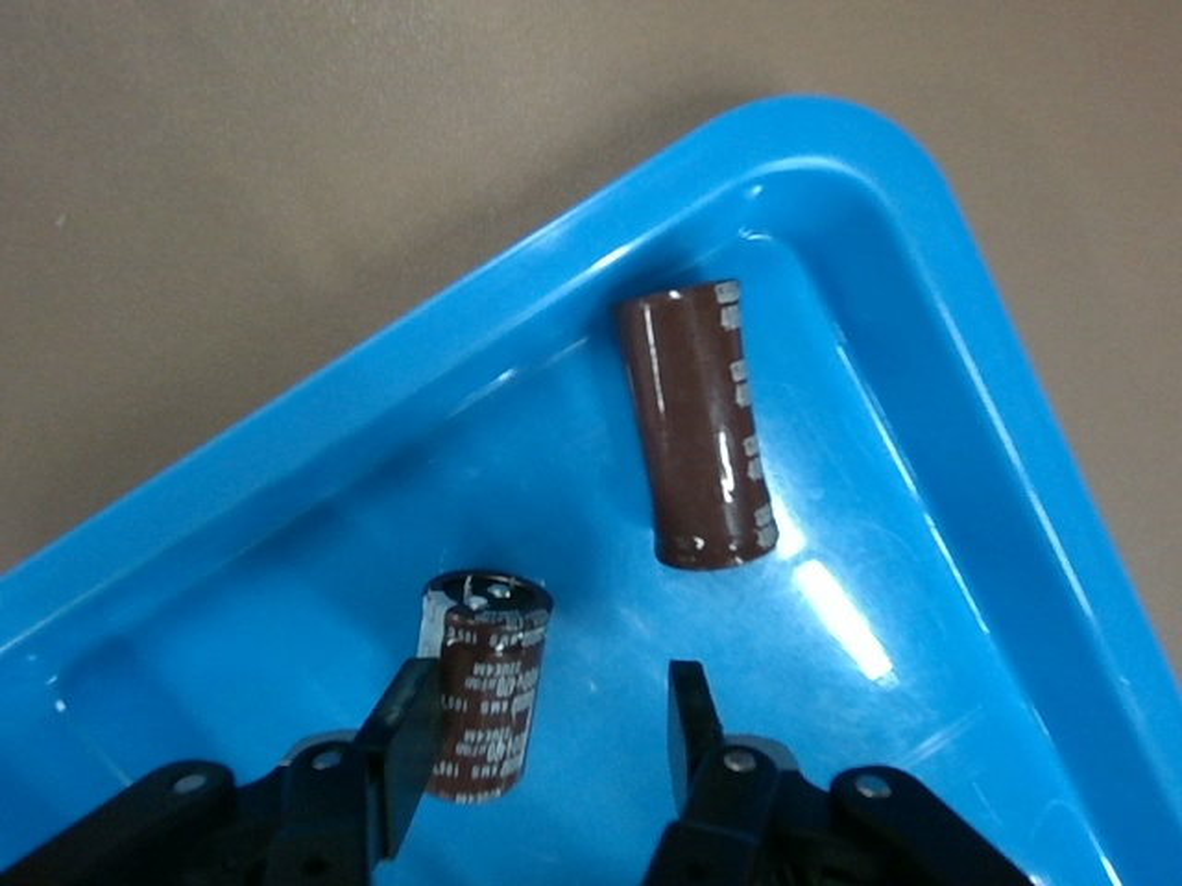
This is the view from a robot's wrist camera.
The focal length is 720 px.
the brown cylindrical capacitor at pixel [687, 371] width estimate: 24 millimeters
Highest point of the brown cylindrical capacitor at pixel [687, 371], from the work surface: 31 millimeters
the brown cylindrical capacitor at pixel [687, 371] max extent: 60 millimeters
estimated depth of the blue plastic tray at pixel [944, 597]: 193 millimeters
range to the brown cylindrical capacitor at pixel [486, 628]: 151 millimeters
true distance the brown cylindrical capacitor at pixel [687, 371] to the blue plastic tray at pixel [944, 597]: 105 millimeters
